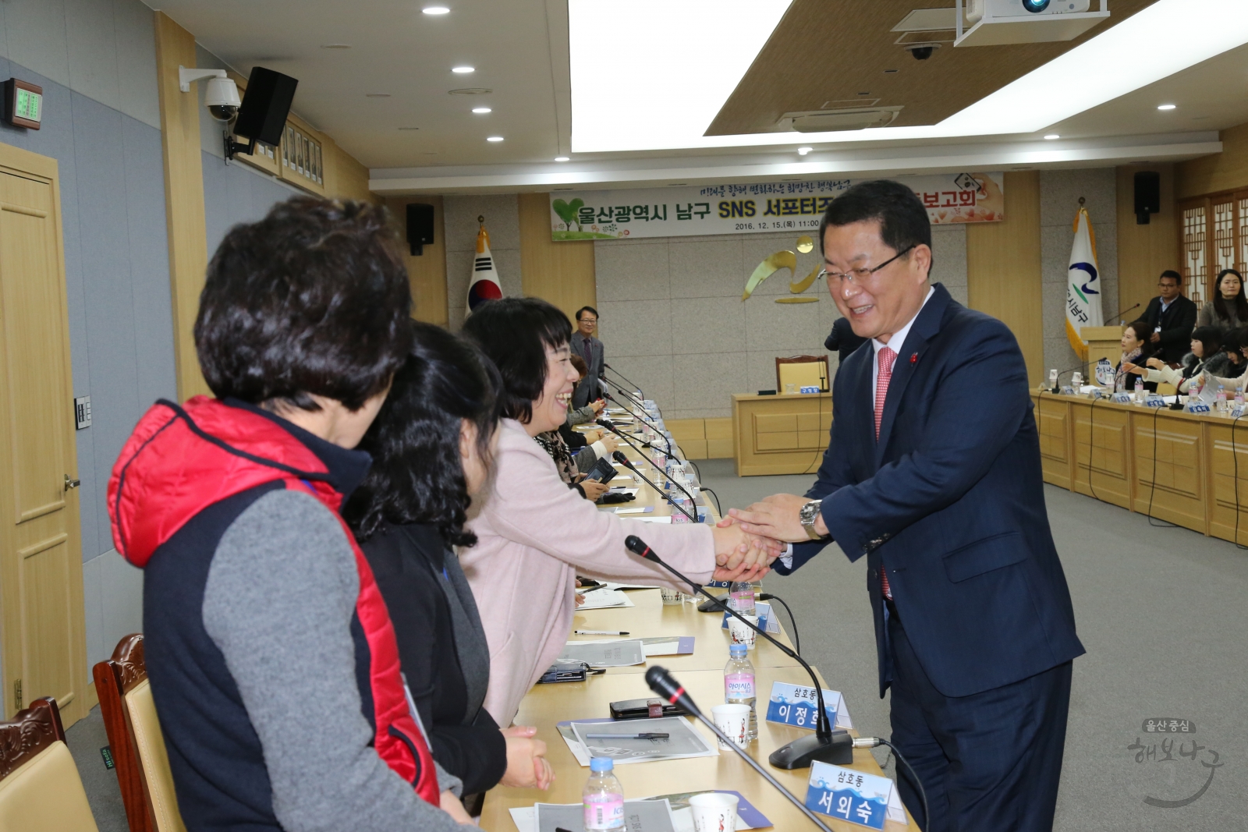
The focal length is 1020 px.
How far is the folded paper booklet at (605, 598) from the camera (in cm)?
292.2
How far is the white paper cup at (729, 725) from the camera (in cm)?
174.5
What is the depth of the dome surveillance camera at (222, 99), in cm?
544.1
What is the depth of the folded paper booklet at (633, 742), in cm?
182.4
